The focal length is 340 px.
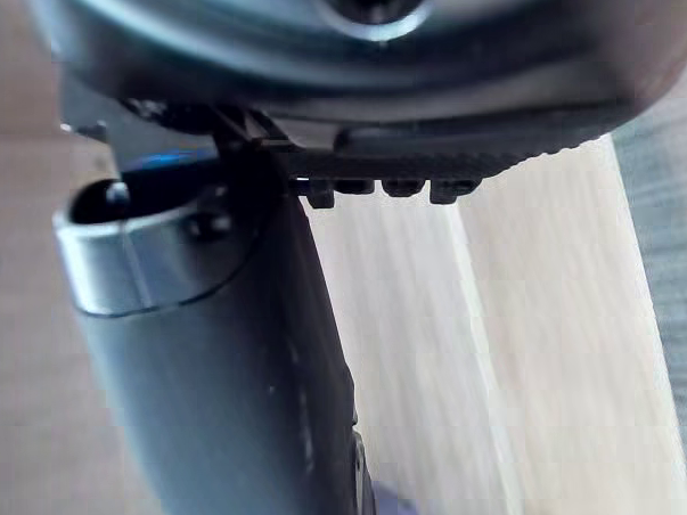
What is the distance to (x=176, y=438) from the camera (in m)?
0.060

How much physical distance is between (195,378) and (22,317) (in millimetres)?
498

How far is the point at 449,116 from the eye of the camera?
0.052m

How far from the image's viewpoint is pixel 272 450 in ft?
0.207

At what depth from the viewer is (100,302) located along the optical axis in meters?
0.054

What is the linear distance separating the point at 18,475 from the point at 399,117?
549mm

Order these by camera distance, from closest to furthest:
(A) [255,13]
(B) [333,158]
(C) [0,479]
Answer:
(A) [255,13], (B) [333,158], (C) [0,479]

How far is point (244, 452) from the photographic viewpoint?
0.061 metres

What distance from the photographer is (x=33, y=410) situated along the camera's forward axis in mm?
389

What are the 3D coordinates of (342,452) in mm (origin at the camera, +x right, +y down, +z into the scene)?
(0, 48, 83)

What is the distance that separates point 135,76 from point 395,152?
0.042 m

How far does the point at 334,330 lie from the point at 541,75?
0.069 meters

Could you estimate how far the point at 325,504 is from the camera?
0.077m

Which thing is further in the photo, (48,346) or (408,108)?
(48,346)

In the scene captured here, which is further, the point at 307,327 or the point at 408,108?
the point at 307,327

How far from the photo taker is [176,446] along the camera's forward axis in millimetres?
61

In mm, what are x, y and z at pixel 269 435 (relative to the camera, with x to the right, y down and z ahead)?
(-14, 33, 62)

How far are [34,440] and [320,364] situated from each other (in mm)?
499

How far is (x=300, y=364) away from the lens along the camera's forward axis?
6.6 centimetres

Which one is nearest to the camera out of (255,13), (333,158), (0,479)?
(255,13)

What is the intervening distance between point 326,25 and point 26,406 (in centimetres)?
53.6

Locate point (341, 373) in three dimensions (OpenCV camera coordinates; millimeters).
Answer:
(-1, 31, 90)

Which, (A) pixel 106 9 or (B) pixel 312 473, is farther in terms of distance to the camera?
(B) pixel 312 473
